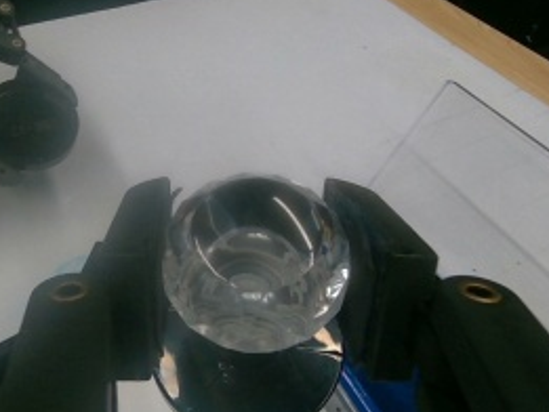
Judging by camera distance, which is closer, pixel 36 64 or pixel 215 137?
pixel 36 64

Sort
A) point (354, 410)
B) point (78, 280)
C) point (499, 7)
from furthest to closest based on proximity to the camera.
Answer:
point (499, 7) → point (354, 410) → point (78, 280)

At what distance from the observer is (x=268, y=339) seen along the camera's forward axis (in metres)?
0.084

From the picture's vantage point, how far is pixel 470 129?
24.9 centimetres

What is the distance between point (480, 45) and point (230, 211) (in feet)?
1.606

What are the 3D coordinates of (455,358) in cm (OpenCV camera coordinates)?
(2.5, 2.1, 6.8)

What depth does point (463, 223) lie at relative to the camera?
10.68 inches

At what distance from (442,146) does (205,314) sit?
21.0cm

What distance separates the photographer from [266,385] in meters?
0.101

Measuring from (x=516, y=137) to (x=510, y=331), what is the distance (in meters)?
0.192

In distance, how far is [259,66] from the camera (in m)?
0.402

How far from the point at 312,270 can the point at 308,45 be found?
381 millimetres

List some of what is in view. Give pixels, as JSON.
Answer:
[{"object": "clear faceted glass jar", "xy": [255, 259]}]

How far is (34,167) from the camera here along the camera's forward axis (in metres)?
0.236

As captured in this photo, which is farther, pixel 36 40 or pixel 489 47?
pixel 489 47

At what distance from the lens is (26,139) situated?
0.234m

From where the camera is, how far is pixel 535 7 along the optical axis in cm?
148.3

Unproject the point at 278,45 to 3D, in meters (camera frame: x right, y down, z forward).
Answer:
(0.003, -0.150, 0.428)
